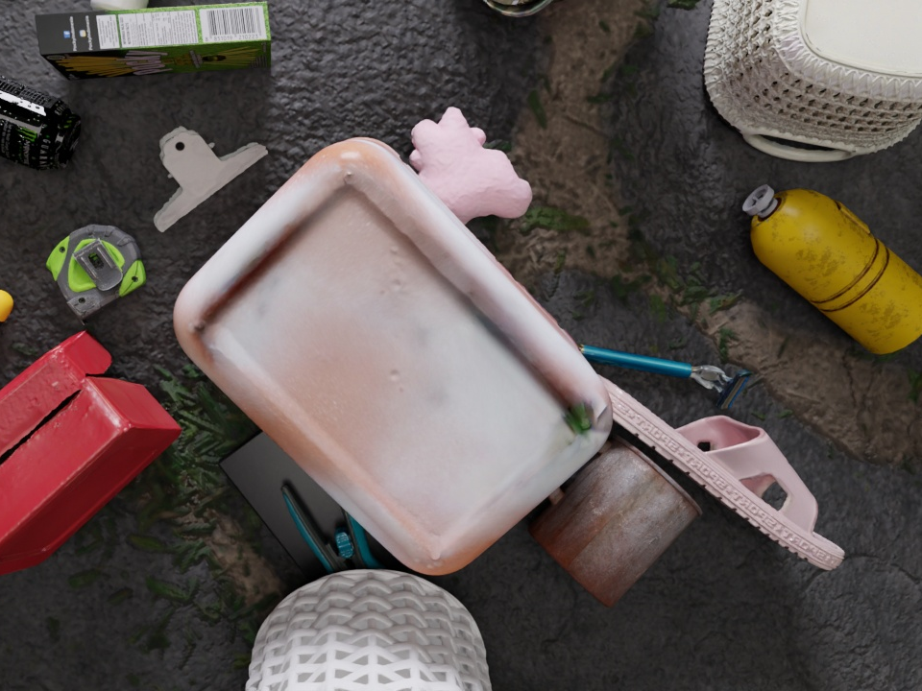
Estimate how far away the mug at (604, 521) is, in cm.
68.9
